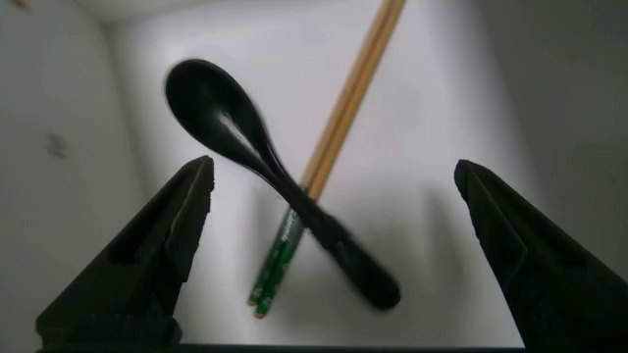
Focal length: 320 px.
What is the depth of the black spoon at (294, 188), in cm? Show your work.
True size: about 18.0 cm
Edge pixels: (173, 67), (400, 294)
Apparent size = sqrt((400 - 173)^2 + (294 - 67)^2) = 321 px
Depth = focal length * true size / apparent size = 320 * 18.0 / 321 = 17.9 cm
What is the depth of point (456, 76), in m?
0.194
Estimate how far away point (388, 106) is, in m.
0.199
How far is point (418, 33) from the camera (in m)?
0.199
